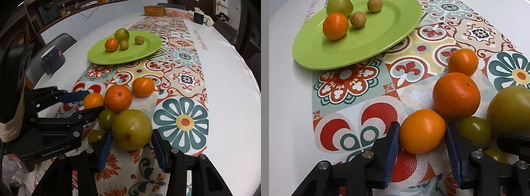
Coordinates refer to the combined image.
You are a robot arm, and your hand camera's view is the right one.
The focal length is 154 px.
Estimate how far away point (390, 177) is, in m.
0.072
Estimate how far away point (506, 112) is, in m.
0.102
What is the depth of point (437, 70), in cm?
17.0
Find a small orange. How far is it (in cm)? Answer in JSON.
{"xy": [422, 131], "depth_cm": 10.2}
